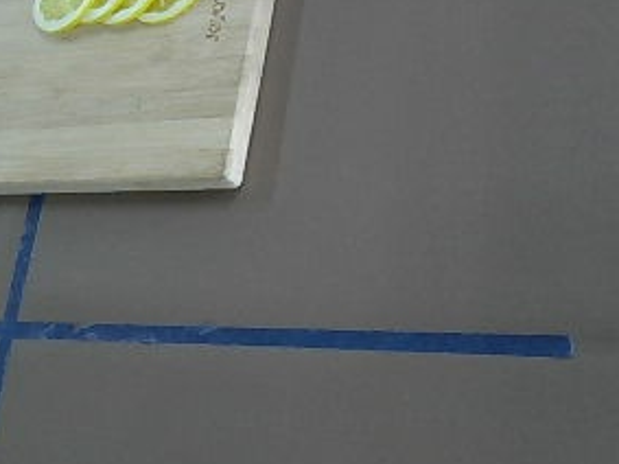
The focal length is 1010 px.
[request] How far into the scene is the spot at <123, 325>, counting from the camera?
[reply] approximately 55.7 centimeters
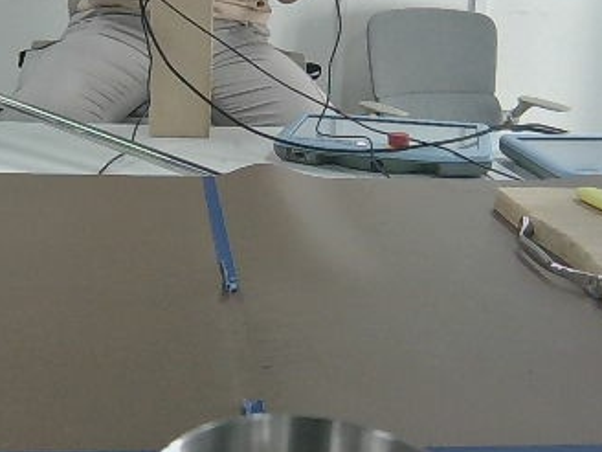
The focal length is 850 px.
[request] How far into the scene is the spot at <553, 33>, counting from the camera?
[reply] approximately 275.6 centimeters
